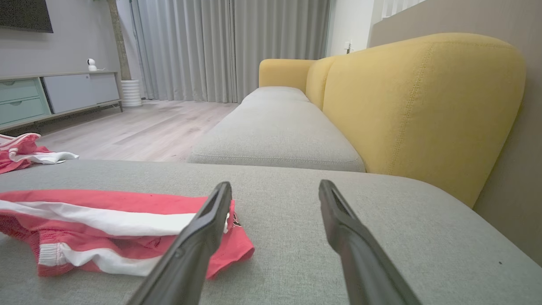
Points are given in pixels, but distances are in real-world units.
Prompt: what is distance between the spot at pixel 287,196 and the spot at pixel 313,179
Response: Around 9.0 centimetres.

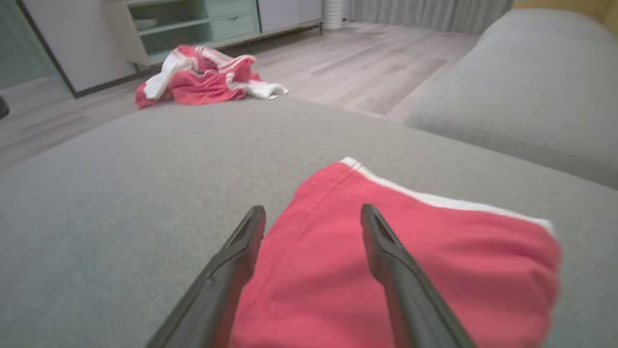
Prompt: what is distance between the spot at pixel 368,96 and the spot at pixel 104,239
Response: Around 142.7 centimetres.

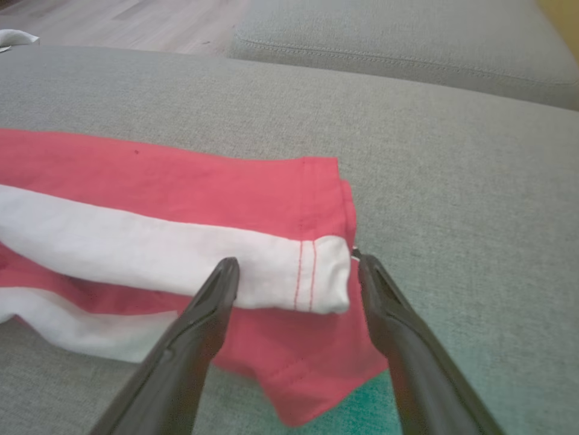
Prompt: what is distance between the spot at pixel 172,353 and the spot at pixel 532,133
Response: Around 30.0 centimetres.

